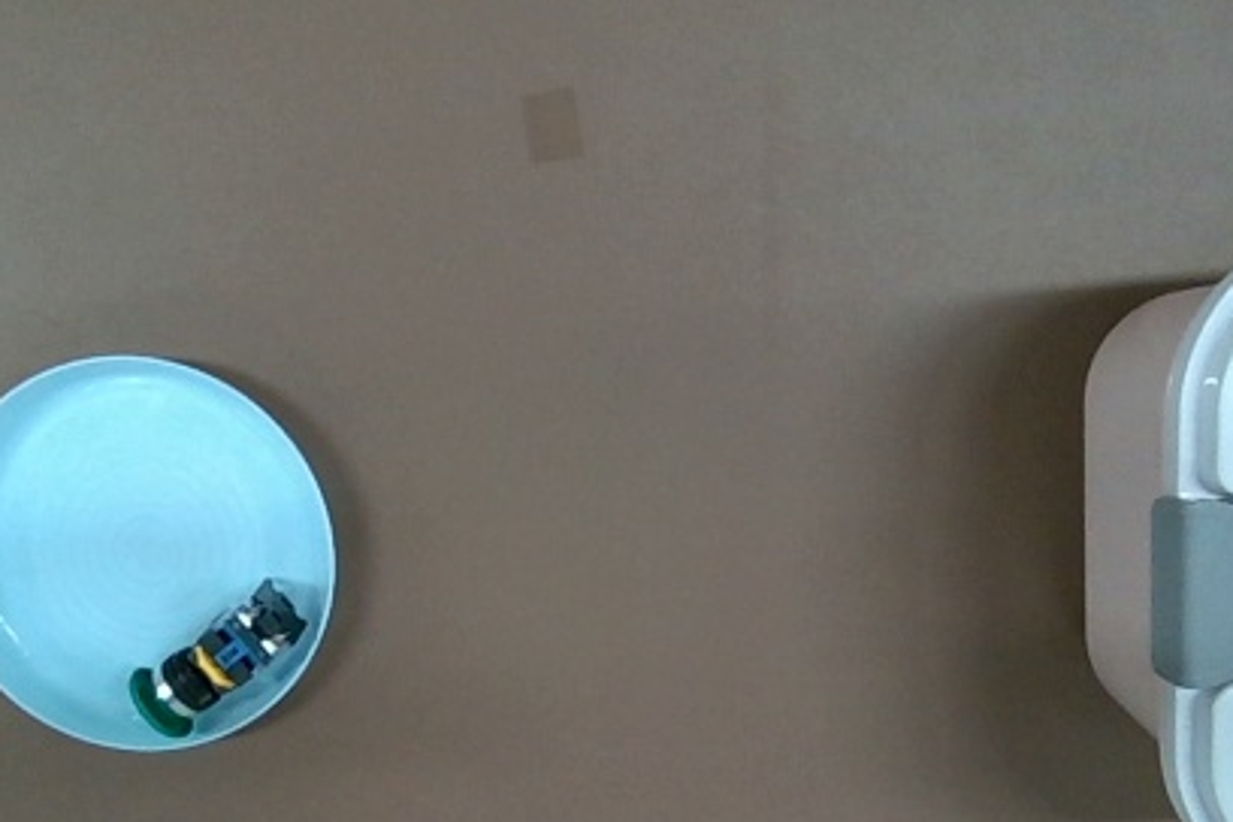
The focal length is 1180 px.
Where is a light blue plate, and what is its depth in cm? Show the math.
Pixel: (125, 497)
Edges: (135, 358), (135, 750)
Apparent size = 750 - 358 = 392 px
Actual size ≈ 18.3 cm
Distance from the camera = focal length × actual size / apparent size = 1180 × 18.3 / 392 = 55.1 cm
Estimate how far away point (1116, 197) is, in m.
0.510
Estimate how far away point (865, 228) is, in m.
0.516
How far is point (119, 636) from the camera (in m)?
0.559
